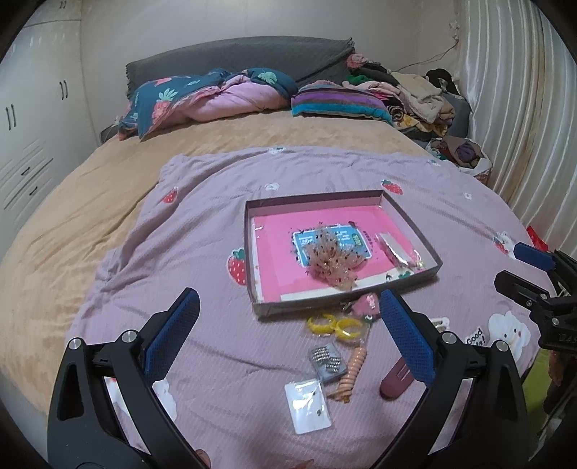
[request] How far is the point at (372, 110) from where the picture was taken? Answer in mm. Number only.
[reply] 1103
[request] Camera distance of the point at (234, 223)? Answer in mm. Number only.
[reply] 420
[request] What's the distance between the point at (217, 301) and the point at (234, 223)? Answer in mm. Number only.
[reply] 168
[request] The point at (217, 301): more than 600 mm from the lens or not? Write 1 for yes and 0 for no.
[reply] 0
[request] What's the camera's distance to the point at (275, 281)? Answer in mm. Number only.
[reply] 326
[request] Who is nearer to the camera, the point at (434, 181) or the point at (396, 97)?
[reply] point at (434, 181)
